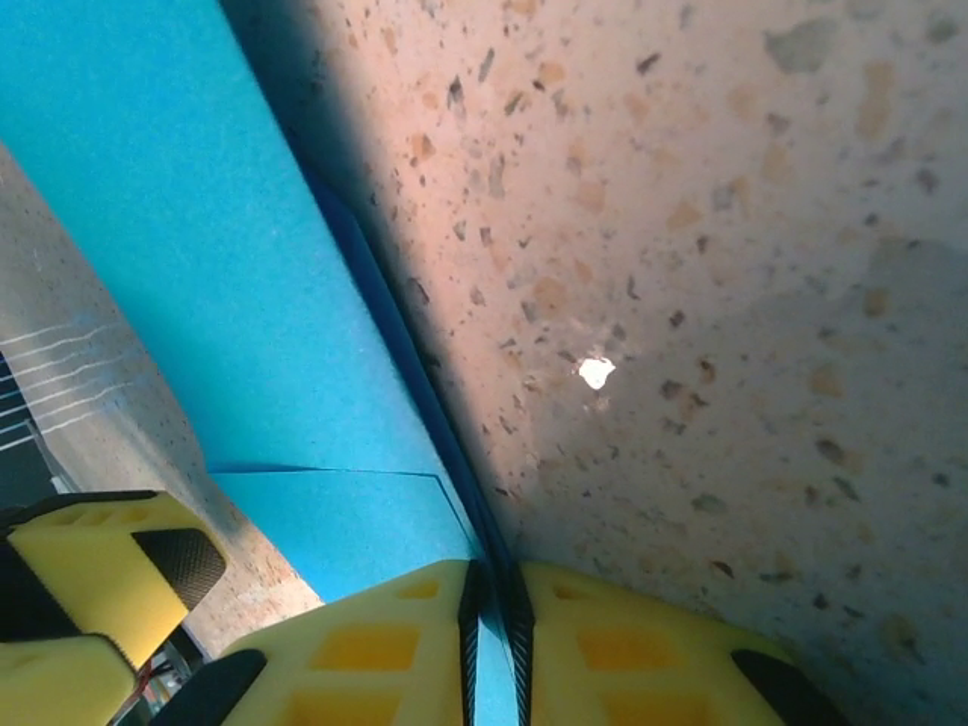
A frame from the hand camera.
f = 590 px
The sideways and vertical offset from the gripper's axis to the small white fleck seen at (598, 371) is 1.1 centimetres to the right and 4.2 centimetres up.
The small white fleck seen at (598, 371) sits 6.7 centimetres from the camera.
